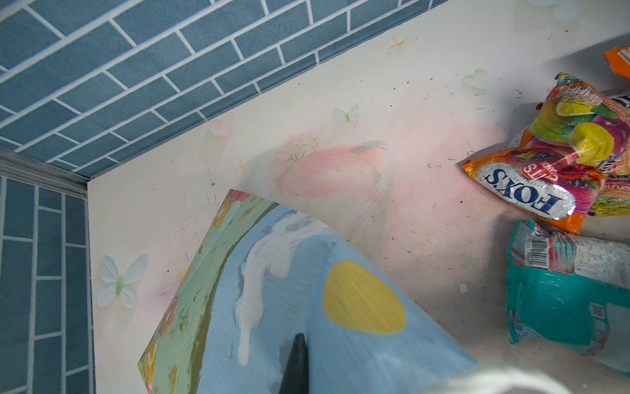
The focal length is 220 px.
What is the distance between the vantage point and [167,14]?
0.293m

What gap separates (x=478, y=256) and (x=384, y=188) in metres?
0.144

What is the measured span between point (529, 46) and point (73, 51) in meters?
0.640

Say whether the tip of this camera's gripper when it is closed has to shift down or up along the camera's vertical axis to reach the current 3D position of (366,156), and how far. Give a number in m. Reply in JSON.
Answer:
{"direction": "up", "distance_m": 0.136}

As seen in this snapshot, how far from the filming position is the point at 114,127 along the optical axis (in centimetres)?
40.9

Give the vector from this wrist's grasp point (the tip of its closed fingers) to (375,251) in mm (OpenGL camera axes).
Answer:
(98, 4, -217)

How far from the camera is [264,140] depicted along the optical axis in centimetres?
39.2

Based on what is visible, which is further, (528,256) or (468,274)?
(468,274)

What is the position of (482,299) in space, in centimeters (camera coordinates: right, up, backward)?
(21.8, -9.6, -27.3)

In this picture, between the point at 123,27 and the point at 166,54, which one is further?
the point at 166,54

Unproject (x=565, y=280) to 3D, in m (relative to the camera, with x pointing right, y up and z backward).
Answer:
(0.266, -0.061, -0.226)

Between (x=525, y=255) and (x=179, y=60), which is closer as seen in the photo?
(x=525, y=255)

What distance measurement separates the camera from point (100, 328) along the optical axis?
0.382 meters

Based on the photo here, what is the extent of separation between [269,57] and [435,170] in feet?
1.076

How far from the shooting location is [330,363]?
64 mm

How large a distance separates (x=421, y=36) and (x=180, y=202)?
49.5 cm

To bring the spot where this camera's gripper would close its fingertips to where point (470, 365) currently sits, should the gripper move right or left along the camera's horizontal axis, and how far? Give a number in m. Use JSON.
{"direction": "right", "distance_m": 0.049}

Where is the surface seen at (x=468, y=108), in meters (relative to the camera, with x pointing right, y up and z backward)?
(0.242, 0.148, -0.328)

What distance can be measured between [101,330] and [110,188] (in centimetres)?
24.9

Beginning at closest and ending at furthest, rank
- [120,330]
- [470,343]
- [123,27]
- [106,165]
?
[470,343], [123,27], [120,330], [106,165]

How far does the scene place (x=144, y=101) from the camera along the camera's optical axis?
0.384 m

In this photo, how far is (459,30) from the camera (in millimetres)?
360

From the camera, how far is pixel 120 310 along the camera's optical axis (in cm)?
38.0

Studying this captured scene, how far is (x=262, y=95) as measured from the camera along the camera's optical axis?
0.415m

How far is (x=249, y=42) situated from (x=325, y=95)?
144mm

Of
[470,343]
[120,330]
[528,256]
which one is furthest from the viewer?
[120,330]

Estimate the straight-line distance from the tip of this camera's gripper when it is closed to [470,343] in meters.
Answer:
0.278
